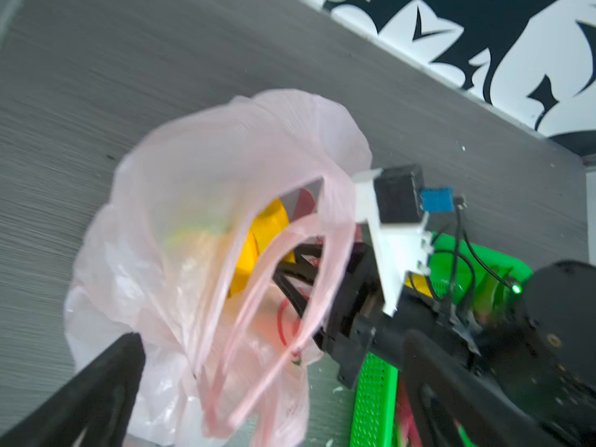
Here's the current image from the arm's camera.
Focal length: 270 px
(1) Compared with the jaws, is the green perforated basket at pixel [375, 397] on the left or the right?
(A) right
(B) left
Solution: (A)
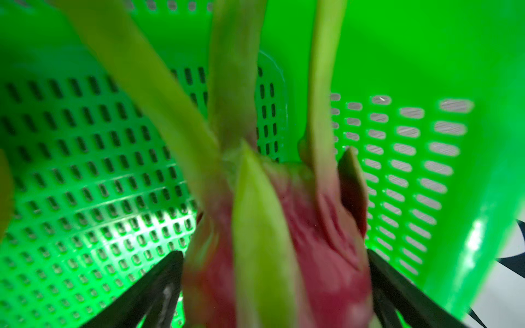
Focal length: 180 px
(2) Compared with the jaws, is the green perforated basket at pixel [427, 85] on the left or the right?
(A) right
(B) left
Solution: (A)
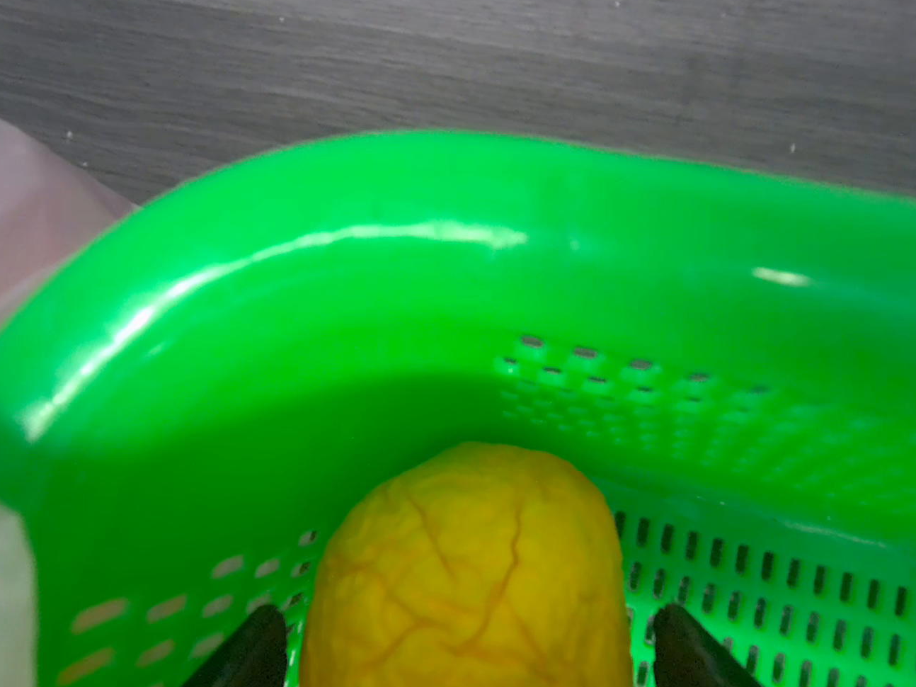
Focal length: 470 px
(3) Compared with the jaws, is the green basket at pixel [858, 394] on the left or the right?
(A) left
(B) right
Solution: (B)
